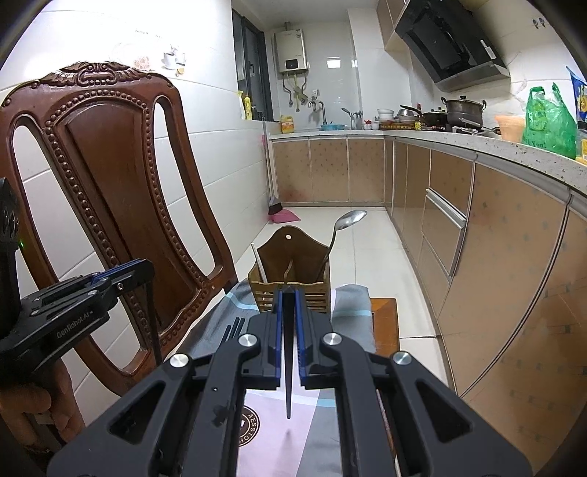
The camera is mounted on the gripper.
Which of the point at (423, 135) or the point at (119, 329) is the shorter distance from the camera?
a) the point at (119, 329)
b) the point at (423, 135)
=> a
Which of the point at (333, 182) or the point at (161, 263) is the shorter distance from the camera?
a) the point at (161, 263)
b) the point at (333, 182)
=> a
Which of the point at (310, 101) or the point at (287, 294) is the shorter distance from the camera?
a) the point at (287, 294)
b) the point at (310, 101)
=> a
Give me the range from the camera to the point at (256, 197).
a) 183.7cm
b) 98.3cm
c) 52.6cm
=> a
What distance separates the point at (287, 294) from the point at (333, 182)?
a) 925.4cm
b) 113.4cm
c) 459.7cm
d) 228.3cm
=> d
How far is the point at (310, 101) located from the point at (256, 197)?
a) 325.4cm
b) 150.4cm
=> b
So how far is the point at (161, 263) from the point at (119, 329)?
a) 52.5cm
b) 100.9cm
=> a
